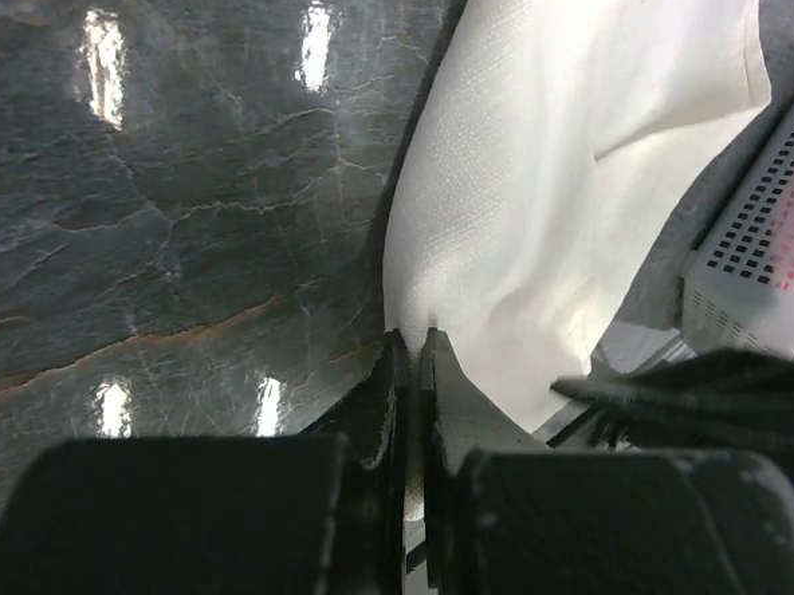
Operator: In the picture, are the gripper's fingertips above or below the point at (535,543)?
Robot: Above
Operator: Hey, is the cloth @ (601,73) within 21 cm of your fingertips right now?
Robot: Yes
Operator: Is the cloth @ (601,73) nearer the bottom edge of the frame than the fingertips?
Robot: No
